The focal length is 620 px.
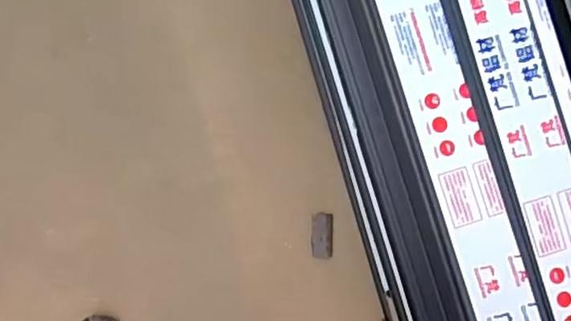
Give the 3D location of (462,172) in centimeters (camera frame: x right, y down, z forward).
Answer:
(14.3, 1.0, 50.3)

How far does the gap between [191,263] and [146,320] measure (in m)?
0.11

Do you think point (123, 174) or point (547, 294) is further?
point (123, 174)

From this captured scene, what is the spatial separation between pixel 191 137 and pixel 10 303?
386 millimetres

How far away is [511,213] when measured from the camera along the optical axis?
0.50 metres

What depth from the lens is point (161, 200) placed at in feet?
3.24

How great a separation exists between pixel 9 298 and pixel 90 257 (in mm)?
140

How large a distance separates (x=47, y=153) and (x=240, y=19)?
37.8cm

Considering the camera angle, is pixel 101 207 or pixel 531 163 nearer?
pixel 531 163

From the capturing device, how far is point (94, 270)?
3.200ft

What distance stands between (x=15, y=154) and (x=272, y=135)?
415 millimetres

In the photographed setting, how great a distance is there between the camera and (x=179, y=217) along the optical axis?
0.98 meters

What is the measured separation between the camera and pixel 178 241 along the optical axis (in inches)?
38.69

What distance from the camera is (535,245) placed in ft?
1.65

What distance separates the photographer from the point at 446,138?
0.50 m

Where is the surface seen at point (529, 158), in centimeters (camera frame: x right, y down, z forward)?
(19.8, -0.2, 50.5)

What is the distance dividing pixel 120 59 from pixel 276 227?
368mm

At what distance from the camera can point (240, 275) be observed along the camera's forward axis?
3.221 ft

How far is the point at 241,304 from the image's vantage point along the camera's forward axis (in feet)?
3.22

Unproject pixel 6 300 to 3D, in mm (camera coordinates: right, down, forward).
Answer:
(-440, 220, 958)
